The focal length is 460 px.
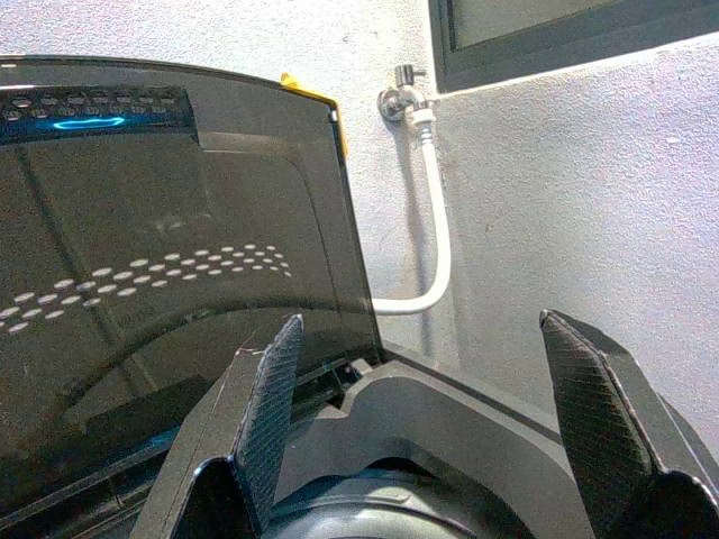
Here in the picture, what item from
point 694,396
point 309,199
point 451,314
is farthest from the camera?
point 451,314

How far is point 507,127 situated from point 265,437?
661 millimetres

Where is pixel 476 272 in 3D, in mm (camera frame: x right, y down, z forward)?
(195, 9, 768)

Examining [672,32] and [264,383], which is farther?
[672,32]

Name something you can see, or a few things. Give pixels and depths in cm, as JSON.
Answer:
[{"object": "wall tap", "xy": [394, 104], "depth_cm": 64.9}, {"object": "raised dark lid", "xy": [169, 224], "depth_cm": 32.6}, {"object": "white hose", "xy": [438, 224], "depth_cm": 60.8}]

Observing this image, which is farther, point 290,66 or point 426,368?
point 290,66

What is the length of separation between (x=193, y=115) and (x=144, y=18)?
0.217 m

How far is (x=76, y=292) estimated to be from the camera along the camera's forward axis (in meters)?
0.296

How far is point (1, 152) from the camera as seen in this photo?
10.27 inches

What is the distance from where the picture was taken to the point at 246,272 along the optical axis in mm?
369

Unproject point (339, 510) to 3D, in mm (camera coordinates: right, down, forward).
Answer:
(-20, 224, 414)

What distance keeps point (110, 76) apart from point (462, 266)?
612 mm

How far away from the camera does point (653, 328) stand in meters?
0.575

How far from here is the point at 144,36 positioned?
45.8 cm

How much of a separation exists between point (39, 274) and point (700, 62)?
2.059 feet

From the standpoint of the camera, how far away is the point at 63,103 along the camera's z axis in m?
0.275

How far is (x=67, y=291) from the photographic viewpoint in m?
0.293

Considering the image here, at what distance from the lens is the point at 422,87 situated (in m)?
0.690
